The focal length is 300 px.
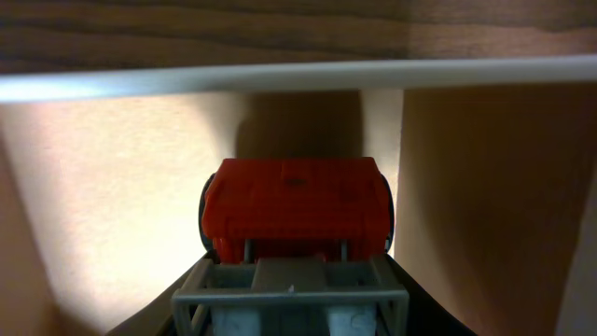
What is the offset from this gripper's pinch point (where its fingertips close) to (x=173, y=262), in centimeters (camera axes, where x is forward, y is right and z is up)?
(6.3, -6.3, -1.5)

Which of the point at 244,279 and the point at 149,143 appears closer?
the point at 244,279

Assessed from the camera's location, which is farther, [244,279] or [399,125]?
[399,125]

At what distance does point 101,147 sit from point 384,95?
0.434 ft

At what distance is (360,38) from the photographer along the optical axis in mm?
129

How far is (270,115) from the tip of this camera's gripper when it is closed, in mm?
72

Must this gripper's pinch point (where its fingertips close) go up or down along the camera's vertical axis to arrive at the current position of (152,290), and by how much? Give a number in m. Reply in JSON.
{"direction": "down", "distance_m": 0.032}

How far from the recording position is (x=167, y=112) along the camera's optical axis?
0.14m

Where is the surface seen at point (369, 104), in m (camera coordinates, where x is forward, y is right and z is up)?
(0.135, 0.033, 0.028)

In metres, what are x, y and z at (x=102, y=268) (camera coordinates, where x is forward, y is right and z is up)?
(0.158, -0.102, -0.054)

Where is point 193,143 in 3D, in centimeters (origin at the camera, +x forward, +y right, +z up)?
(14.0, -4.7, 1.1)

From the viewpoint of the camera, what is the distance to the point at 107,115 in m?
0.14

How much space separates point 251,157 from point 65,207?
97mm

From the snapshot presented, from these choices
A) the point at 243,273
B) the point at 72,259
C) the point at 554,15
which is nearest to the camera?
the point at 243,273

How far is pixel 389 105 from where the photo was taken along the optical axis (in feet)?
0.44

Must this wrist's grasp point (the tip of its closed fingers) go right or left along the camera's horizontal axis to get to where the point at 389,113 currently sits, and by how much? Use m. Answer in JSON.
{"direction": "right", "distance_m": 0.042}

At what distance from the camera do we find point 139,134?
13.9cm

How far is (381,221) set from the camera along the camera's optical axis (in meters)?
0.08

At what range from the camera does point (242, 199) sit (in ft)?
0.28

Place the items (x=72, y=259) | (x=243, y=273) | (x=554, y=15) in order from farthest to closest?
(x=72, y=259) → (x=554, y=15) → (x=243, y=273)

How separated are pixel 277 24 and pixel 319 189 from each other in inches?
3.03

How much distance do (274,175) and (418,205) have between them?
0.07m

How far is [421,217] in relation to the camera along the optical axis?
126 millimetres

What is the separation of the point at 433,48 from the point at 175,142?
123 mm

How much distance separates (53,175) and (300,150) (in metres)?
0.12

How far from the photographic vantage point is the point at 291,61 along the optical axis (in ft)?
0.43
